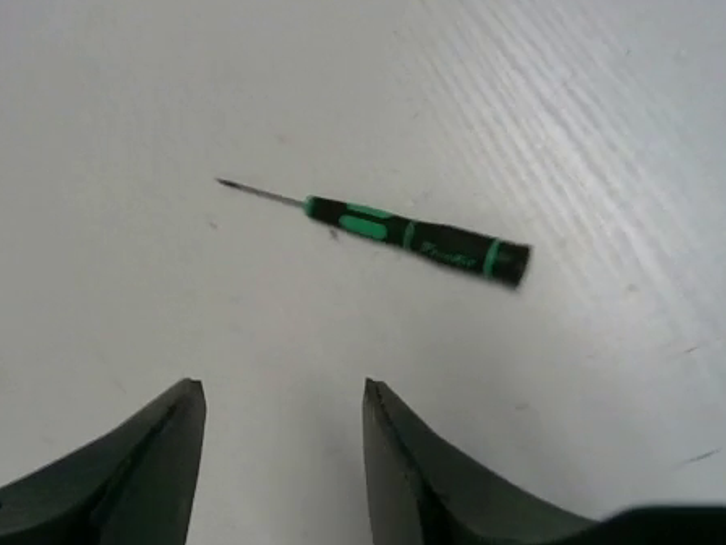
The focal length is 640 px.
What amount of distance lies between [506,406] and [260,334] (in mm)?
115

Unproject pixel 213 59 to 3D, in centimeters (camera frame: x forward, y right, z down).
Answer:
(31.1, -7.3, -10.3)

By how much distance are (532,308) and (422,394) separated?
0.191ft

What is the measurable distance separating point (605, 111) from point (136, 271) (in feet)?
0.739

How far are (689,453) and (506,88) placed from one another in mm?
160

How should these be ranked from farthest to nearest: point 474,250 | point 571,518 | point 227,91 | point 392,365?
point 227,91
point 392,365
point 474,250
point 571,518

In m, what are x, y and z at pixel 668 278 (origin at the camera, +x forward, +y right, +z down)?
(0.252, 0.116, 0.003)

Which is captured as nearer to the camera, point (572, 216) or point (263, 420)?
point (572, 216)

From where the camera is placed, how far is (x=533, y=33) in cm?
27.1

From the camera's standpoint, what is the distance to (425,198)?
0.915 feet

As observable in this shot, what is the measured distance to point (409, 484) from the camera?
0.089 metres

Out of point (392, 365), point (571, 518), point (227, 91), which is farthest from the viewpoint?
point (227, 91)

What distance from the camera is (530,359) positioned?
263 mm

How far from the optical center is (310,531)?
11.16 inches

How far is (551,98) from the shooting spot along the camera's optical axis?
0.878 ft

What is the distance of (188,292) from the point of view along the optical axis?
30.8 centimetres

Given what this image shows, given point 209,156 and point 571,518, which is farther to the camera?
point 209,156

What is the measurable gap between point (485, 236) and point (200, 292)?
0.137 metres

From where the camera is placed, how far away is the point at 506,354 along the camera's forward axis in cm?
26.6

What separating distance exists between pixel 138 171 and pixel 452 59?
161 mm

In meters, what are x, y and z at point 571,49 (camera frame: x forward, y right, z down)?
(0.267, 0.082, -0.088)

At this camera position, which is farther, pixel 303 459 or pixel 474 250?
pixel 303 459

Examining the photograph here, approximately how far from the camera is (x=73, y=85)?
334 millimetres
